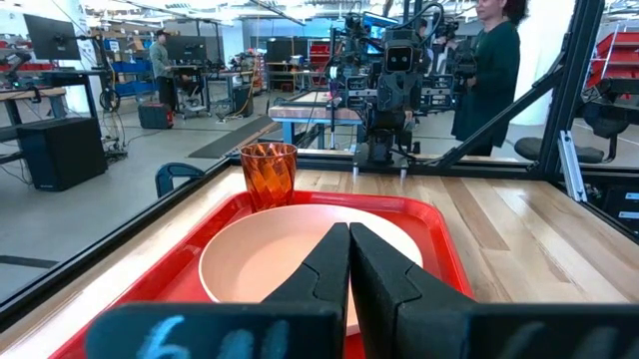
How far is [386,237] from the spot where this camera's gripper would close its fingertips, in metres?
0.338

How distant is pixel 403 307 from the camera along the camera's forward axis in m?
0.057

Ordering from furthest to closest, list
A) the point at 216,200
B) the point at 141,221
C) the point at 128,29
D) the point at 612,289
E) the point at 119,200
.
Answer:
the point at 128,29 → the point at 119,200 → the point at 216,200 → the point at 141,221 → the point at 612,289

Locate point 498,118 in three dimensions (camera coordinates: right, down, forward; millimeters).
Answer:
(383, -139, 695)

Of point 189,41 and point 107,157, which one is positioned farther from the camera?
point 189,41

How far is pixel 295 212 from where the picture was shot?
49.0 cm

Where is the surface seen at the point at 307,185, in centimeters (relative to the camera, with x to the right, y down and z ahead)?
(-3.1, 0.7, 68.7)

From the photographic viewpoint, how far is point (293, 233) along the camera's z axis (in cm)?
47.2

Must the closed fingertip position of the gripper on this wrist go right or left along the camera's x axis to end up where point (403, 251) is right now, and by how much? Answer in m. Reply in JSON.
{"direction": "right", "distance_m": 0.091}

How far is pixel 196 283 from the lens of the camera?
1.236 ft

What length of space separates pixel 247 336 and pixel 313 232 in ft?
1.455

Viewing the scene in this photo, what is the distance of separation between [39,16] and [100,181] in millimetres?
1880

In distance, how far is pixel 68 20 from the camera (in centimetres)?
371.2

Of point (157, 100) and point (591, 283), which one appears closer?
point (591, 283)

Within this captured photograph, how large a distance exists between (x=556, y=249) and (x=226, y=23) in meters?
5.458

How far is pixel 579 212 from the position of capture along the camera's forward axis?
1.842 ft

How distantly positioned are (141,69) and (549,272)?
554.1 centimetres

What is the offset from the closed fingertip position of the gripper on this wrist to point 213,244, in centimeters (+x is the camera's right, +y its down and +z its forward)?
(-14.0, 5.6, 27.8)

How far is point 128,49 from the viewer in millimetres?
4673

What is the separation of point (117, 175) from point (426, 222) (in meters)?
3.476

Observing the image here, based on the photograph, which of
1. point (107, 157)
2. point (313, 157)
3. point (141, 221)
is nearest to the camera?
point (141, 221)

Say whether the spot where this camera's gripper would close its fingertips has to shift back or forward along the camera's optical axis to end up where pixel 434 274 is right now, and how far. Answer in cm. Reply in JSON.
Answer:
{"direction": "forward", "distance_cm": 29.5}

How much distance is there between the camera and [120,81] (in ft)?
15.560

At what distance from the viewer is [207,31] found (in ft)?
16.293

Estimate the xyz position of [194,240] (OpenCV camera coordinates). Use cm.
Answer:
(-17.3, 7.9, 43.7)

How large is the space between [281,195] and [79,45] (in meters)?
4.559

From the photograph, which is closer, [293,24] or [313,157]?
[313,157]
